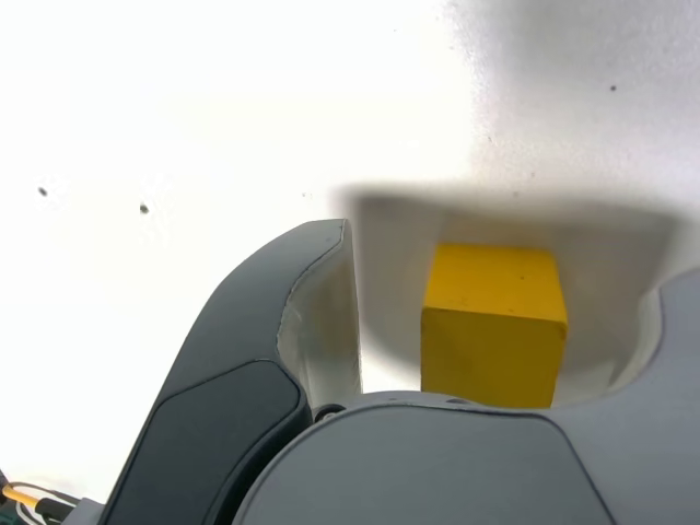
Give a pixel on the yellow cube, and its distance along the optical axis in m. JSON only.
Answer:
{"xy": [494, 326], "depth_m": 0.117}

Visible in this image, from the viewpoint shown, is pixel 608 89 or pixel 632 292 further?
pixel 632 292

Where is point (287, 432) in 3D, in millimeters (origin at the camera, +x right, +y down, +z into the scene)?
(-9, 26, 65)

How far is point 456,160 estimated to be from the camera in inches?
5.46

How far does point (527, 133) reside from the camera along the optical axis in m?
0.128

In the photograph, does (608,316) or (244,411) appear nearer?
(244,411)

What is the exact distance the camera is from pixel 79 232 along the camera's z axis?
211 millimetres

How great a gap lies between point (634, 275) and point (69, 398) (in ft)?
1.157

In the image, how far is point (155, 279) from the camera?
8.33 inches

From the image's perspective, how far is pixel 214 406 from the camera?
0.222ft

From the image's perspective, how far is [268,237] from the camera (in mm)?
178

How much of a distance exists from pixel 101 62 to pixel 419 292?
0.149m

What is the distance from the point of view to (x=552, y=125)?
12.5cm

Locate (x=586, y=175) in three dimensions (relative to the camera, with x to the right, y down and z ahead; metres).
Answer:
(0.073, -0.027, 0.129)

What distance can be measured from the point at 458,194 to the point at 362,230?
0.126 feet

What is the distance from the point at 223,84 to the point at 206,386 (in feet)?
0.379

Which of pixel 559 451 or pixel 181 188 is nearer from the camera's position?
pixel 559 451

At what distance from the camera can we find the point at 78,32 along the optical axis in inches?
6.10
